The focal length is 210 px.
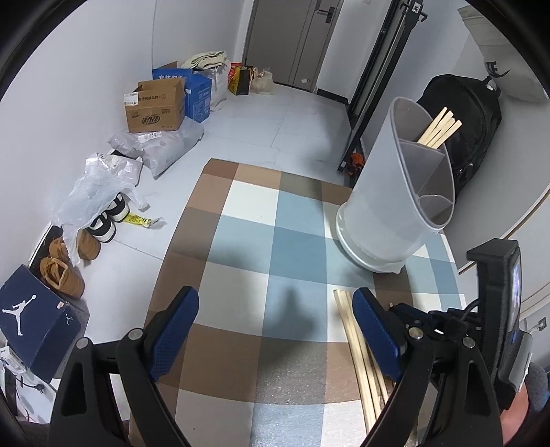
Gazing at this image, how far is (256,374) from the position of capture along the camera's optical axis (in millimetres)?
150

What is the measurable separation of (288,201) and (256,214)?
0.167ft

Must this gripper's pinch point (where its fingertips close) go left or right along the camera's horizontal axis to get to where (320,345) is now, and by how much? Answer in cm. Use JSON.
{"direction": "right", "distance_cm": 4.3}

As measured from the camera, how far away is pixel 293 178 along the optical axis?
30.4cm

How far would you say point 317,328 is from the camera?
0.186m

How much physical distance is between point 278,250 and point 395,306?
0.149m

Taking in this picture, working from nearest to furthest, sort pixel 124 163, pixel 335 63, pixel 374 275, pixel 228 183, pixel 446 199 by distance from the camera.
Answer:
pixel 446 199, pixel 374 275, pixel 228 183, pixel 124 163, pixel 335 63

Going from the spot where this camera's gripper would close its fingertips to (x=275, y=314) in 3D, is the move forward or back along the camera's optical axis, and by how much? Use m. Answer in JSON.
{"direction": "forward", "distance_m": 0.056}

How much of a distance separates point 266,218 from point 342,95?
7.719 feet

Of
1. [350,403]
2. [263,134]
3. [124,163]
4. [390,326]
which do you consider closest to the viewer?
[390,326]

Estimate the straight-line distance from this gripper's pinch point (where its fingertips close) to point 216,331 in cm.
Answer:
7.8

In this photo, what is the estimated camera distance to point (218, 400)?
0.424ft

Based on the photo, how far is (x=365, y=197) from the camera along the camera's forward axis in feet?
0.632

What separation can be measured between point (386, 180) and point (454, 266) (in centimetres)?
27.3

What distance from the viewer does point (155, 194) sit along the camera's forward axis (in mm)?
748

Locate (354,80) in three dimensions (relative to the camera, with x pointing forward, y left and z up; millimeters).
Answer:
(1695, -850, 1639)

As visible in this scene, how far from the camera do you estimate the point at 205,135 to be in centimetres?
103.9

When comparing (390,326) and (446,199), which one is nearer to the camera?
(390,326)

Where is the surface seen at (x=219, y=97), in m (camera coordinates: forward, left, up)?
(1.216, 0.380, 0.952)

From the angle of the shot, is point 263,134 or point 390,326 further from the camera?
point 263,134

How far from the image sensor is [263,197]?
26.8 cm

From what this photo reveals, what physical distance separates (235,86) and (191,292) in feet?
6.004

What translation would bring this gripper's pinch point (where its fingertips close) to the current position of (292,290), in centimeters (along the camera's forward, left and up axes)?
(7.4, -1.7, -2.0)

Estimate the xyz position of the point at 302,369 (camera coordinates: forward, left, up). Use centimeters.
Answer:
(16.0, -2.5, -12.0)

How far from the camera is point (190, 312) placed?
0.099 metres

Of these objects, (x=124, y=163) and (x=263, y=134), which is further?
(x=263, y=134)

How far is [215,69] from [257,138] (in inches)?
20.91
